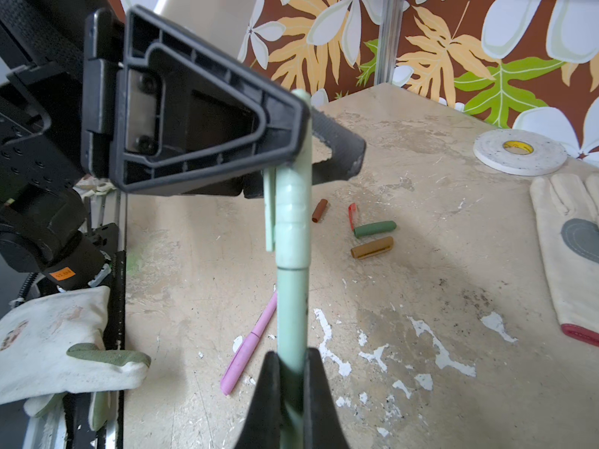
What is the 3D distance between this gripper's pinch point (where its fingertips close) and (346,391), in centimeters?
18.5

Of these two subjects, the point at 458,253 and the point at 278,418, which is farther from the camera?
the point at 458,253

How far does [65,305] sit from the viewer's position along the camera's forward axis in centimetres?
28.3

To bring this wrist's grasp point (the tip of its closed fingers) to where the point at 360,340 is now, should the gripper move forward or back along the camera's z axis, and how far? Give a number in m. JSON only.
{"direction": "forward", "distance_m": 0.178}

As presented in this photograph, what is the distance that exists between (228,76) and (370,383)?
0.27m

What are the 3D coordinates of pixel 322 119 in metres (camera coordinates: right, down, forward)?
(0.011, -0.047, 0.121)

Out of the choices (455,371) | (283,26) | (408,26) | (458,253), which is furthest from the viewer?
(408,26)

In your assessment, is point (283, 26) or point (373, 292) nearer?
point (373, 292)

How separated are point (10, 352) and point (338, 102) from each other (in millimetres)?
719

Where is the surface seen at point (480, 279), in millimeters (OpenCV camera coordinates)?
(208, 59, 306)

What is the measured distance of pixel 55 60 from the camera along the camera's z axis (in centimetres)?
13.5

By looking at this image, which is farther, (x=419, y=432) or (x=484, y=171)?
(x=484, y=171)

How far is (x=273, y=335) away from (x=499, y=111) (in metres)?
0.60

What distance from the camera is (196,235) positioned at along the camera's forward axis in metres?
0.40

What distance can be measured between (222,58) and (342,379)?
0.27 meters

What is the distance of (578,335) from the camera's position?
25.5 centimetres

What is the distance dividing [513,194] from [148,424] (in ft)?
1.75

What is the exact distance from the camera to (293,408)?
0.08m

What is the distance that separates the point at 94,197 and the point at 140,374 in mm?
422

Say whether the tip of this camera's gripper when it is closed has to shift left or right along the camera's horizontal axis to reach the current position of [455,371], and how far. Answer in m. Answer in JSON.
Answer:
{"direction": "right", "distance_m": 0.151}

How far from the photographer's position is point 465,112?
595mm

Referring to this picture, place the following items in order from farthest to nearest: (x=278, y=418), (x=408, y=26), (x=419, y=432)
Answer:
(x=408, y=26) → (x=419, y=432) → (x=278, y=418)

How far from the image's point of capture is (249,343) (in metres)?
0.27

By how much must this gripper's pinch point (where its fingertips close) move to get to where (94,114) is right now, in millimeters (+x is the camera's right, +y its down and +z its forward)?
(-81, -94, 5)

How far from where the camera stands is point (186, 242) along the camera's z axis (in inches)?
15.40

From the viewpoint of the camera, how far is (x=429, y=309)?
288 mm

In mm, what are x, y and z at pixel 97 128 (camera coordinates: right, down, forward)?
(-85, -37, 101)
